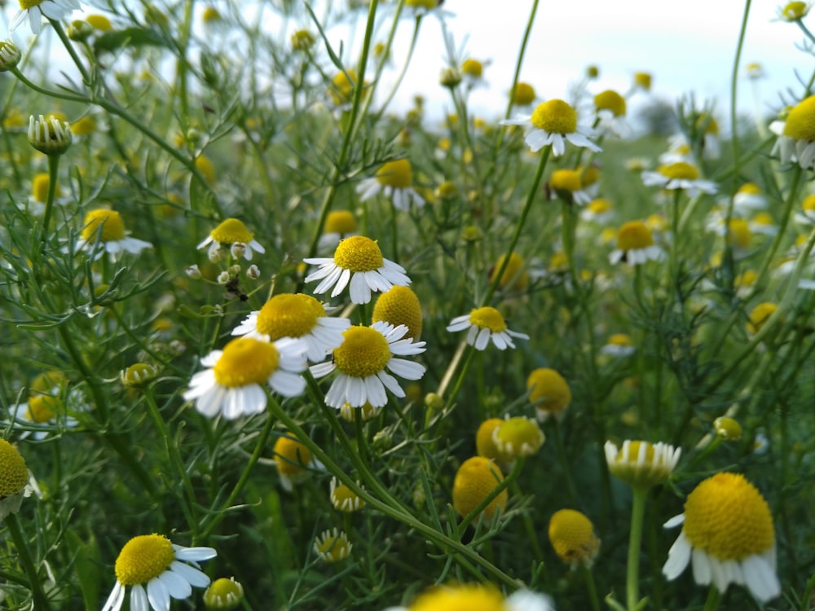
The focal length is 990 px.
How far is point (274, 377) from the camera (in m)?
0.145
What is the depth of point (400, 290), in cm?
18.6
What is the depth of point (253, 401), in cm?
14.2
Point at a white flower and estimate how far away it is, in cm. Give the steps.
Location: (370, 365)
Endpoints: (325, 395), (423, 341)
Apparent size = √((423 − 325)² + (395 − 341)²) = 112 px
Physical size ≈ 1.9 cm
Depth = focal length × physical size ÷ apparent size = 990 × 1.9 ÷ 112 = 16.8 cm
